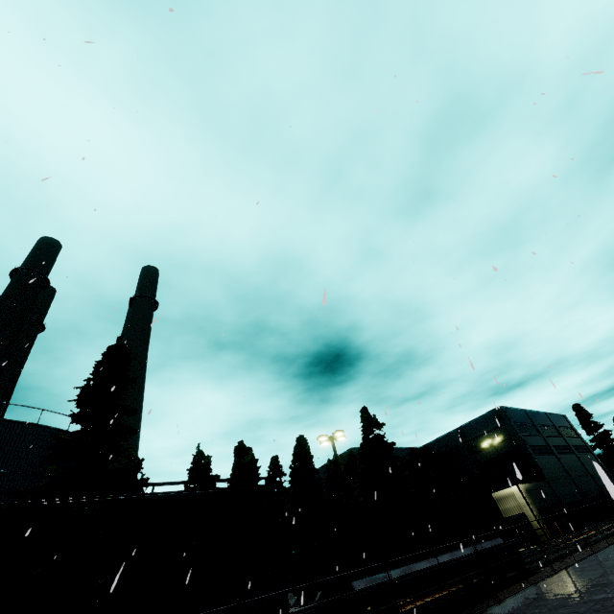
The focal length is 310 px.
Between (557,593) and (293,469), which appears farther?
(293,469)

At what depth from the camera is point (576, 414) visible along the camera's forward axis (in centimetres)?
7044

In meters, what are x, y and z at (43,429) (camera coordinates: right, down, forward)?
(-18.26, 8.48, 21.28)

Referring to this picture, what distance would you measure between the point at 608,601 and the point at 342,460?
41464mm

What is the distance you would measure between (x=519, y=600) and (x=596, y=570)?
14.5 ft

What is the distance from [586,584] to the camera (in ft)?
35.7

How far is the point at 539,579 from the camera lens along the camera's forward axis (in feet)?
47.2

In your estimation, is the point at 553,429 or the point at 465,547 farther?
the point at 553,429

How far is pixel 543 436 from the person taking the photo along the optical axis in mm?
46562

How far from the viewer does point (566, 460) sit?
1807 inches

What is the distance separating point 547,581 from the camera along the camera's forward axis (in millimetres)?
13039

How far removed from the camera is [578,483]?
143 feet

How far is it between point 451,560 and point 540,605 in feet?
13.0

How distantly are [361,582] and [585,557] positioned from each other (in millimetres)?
15210

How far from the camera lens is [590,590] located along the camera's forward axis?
1005 centimetres

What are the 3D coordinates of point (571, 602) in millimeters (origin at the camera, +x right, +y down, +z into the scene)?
(8071, 9009, 9375)

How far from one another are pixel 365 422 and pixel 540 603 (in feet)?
72.6

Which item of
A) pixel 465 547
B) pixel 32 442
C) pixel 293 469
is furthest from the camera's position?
pixel 293 469

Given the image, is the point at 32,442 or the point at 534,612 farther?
the point at 32,442

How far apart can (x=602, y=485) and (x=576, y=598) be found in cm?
5591

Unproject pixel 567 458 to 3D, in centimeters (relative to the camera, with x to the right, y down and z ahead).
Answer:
(3966, 2301, 4675)

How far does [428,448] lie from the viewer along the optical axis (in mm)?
52969

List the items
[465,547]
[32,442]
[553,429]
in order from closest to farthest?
[465,547], [32,442], [553,429]
